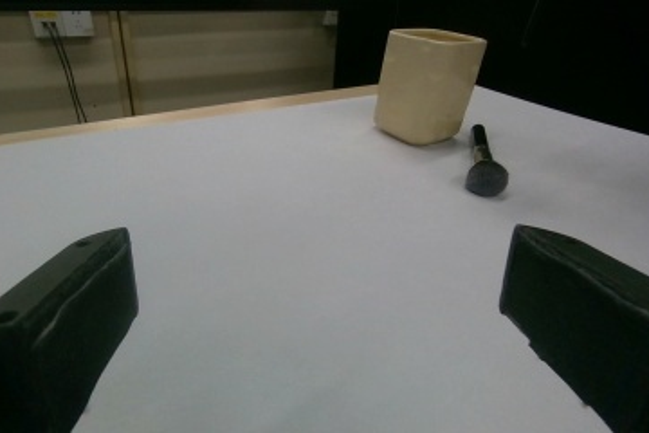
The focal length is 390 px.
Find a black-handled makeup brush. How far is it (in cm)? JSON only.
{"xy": [485, 181], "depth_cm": 33.6}
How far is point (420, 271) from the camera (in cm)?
25.4
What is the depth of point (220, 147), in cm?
39.7
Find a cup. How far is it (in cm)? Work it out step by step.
Pixel: (431, 60)
Edges: (381, 77), (469, 96)
Apparent size = sqrt((469 - 381)**2 + (96 - 77)**2) = 90 px
Physical size ~ 9.4 cm
Depth = focal length * physical size / apparent size = 390 * 9.4 / 90 = 40.7 cm
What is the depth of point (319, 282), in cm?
24.0
